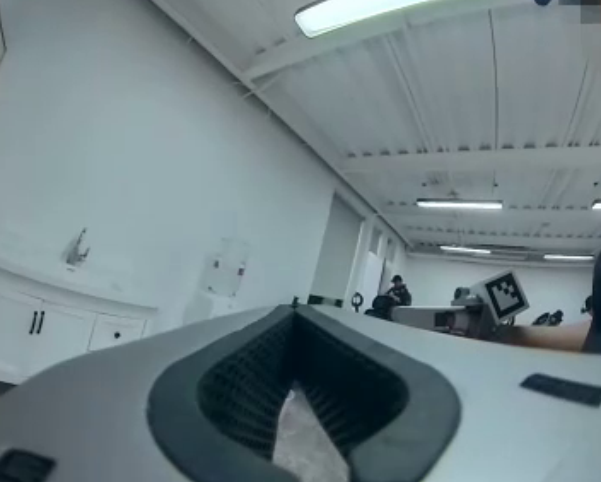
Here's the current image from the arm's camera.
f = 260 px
Quick one: depth of the spot at pixel (320,199) (m)? Leave out the unit.
3.64
The spot at pixel (86,16) or the spot at pixel (378,258), farther from camera?
spot at pixel (378,258)
Please tell me the depth of the spot at pixel (521,175) as seen from the camera. (Unit: m) Leave out the unit.
2.71
Does the camera see the spot at pixel (258,246) at a greater distance than the spot at pixel (494,94)?
yep
Estimate the distance from the camera to the spot at pixel (393,69). (Unit: m) Leave out the unit.
1.78
